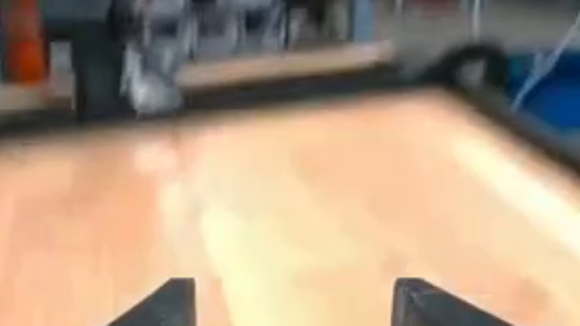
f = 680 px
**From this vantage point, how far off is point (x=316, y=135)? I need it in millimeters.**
656 mm.

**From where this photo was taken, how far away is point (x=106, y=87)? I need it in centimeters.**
67.5 cm from the camera.

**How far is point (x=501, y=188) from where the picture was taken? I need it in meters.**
Depth: 0.546 m.

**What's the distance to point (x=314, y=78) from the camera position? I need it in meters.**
0.753 m, roughly.

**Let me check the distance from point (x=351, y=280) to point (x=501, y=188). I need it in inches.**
Somewhere around 7.0 in.

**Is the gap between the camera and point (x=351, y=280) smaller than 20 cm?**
no

